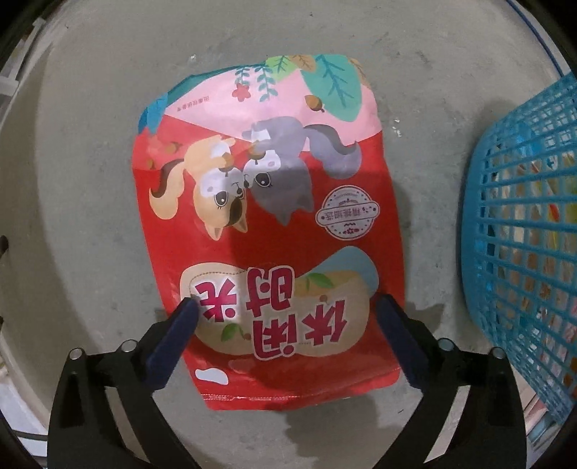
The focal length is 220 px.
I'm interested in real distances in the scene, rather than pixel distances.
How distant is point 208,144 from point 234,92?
0.027m

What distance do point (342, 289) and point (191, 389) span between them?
0.443 feet

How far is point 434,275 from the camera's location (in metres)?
0.124

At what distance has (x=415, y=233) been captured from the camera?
0.121 metres

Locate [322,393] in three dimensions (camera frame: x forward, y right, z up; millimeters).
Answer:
(114, 23, -96)

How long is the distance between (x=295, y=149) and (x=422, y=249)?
0.099m

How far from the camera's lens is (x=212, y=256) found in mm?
101

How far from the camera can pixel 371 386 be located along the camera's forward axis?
11.7 cm

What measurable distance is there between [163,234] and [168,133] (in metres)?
0.051

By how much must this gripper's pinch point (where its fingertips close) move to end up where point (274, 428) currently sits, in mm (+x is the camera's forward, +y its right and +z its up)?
(7, -10, -122)

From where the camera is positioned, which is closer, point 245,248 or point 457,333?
point 245,248

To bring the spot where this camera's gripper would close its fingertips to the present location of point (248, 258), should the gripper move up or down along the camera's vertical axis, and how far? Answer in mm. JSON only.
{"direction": "up", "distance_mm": 28}

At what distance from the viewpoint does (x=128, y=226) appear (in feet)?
0.402

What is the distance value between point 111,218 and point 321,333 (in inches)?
6.16

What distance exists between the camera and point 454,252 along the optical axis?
12.2cm

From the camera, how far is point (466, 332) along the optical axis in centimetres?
12.9

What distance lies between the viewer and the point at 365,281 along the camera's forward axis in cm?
10.6

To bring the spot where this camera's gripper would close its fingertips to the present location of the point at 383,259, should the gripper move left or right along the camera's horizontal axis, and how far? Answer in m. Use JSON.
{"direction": "right", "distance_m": 0.049}

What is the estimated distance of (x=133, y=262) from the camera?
4.93 inches

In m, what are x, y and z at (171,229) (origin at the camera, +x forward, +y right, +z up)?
(0.100, -0.057, 0.005)

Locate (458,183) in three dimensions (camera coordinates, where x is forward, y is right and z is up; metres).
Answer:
(0.117, 0.120, 0.038)

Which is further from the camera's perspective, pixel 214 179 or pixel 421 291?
pixel 421 291

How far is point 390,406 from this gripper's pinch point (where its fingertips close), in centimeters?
14.2

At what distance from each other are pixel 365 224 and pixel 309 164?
3.8 cm
